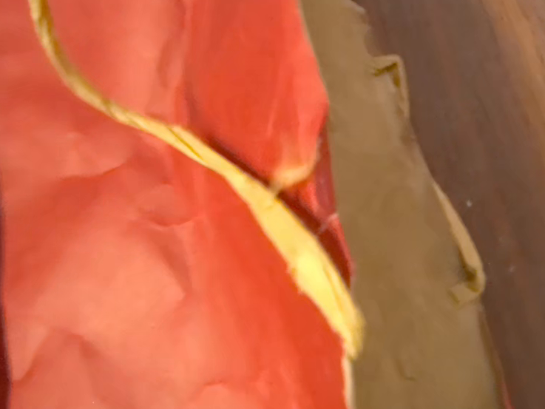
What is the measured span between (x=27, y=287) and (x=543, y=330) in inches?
6.55

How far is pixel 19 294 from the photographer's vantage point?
0.599 ft

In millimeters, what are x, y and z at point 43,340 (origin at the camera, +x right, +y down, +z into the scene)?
(-74, 42, 176)

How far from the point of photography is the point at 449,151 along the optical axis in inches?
6.00

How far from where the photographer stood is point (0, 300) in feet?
0.606

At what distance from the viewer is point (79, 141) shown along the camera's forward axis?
0.613 feet

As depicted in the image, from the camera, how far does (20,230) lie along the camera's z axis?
0.617ft

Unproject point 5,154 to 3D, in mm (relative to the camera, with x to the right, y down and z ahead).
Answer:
(-98, -18, 197)

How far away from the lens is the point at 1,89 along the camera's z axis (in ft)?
0.673

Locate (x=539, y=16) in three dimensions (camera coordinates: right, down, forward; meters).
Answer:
(0.088, -0.058, 0.153)

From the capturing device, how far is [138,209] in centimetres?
17.2

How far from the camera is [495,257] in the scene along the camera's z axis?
142 millimetres

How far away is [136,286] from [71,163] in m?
0.051

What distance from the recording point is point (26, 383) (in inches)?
6.90
